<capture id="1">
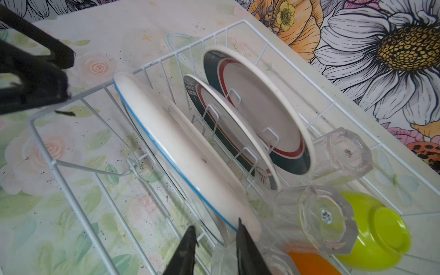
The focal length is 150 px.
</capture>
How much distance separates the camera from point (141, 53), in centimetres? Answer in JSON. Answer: {"result_cm": 35.5}
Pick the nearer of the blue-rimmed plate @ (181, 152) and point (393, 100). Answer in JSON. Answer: {"result": "blue-rimmed plate @ (181, 152)"}
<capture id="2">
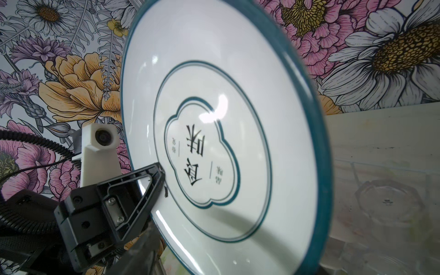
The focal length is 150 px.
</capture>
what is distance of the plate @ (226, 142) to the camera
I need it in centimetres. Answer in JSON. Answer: {"result_cm": 8.9}
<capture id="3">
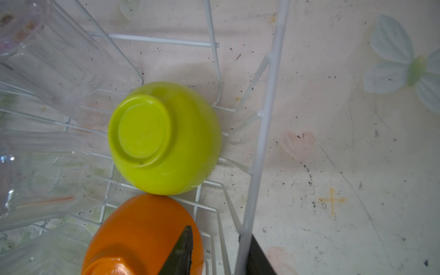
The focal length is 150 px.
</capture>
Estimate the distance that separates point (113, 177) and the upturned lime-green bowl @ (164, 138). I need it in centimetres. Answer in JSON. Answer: {"result_cm": 15.0}
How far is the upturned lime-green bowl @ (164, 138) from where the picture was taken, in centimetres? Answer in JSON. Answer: {"result_cm": 11.4}
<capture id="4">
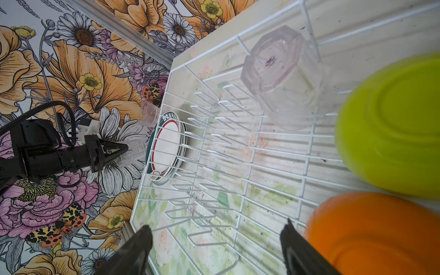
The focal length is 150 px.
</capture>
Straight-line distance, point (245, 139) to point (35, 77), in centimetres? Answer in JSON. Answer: {"result_cm": 68.7}
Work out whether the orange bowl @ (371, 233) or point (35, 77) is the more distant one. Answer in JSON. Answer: {"result": "point (35, 77)"}
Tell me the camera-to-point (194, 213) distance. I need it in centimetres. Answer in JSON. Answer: {"result_cm": 36.4}
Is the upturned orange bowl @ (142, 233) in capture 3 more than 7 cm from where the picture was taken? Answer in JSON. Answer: {"result": true}
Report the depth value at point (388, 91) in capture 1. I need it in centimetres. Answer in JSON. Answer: {"result_cm": 37.4}
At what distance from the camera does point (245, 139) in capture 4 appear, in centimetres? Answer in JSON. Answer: {"result_cm": 30.1}
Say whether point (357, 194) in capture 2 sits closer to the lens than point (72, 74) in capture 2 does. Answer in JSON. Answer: {"result": true}
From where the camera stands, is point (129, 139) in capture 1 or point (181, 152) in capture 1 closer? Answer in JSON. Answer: {"result": "point (181, 152) in capture 1"}
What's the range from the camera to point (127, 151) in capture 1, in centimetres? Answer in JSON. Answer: {"result_cm": 27.0}
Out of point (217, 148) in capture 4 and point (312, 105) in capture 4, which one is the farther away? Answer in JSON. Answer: {"result": "point (217, 148) in capture 4"}
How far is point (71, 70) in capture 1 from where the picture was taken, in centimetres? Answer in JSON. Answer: {"result_cm": 30.9}
